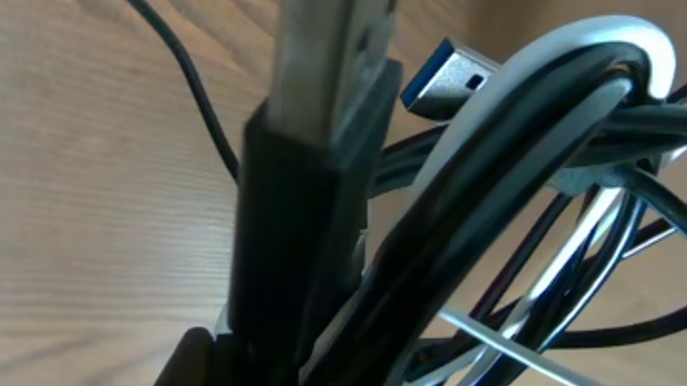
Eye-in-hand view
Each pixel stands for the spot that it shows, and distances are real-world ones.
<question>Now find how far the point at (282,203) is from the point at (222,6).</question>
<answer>Best guess: 0.22 m.</answer>
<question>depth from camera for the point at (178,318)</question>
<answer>0.40 m, roughly.</answer>
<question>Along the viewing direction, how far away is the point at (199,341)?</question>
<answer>It's about 0.09 m away.</answer>
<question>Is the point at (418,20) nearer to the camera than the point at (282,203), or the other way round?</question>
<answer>the point at (282,203)</answer>
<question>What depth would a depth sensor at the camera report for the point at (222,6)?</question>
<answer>It's roughly 0.26 m from the lens.</answer>
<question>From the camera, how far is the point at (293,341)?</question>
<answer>Somewhere near 0.08 m.</answer>
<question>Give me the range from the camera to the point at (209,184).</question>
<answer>That's 0.33 m.</answer>
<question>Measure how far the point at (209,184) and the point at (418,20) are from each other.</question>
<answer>~0.16 m</answer>
